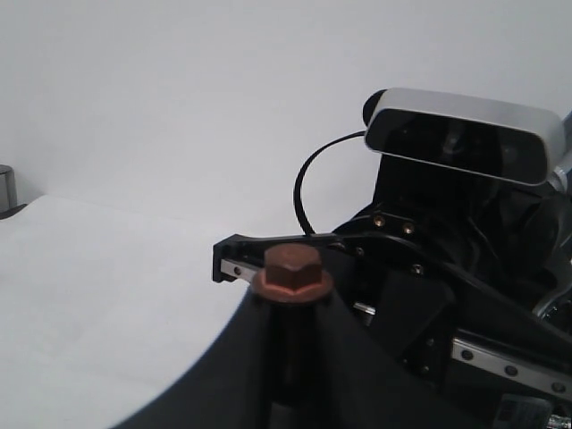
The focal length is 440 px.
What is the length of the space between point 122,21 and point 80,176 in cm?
28.0

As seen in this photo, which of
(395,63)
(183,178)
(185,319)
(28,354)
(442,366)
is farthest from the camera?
(183,178)

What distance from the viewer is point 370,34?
0.58m

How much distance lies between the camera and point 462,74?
566 millimetres

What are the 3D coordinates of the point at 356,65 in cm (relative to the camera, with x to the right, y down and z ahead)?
(9.4, -17.6, 59.9)

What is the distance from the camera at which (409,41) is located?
1.872 ft

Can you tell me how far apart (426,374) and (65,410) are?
335mm

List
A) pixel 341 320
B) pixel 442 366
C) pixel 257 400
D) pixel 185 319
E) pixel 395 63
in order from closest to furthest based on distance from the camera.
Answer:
pixel 257 400
pixel 341 320
pixel 442 366
pixel 185 319
pixel 395 63

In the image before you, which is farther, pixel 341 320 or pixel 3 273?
pixel 3 273

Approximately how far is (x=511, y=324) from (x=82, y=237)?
64.5 cm

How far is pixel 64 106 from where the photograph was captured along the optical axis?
74.6 cm

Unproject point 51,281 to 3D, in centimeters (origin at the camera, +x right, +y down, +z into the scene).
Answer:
(-29.0, 10.6, 55.0)

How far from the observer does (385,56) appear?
1.920ft

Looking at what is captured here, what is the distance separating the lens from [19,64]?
2.440ft

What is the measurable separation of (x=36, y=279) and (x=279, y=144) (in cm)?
36.8

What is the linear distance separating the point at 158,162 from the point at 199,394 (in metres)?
0.69

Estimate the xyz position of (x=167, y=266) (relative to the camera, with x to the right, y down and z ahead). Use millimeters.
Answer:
(-163, 97, 605)

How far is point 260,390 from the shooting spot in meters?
0.07

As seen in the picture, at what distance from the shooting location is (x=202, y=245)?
0.68 m

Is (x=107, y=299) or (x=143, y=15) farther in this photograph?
(x=143, y=15)

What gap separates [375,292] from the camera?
17.7 cm

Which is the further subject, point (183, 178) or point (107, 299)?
point (183, 178)

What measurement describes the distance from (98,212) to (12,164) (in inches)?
7.98
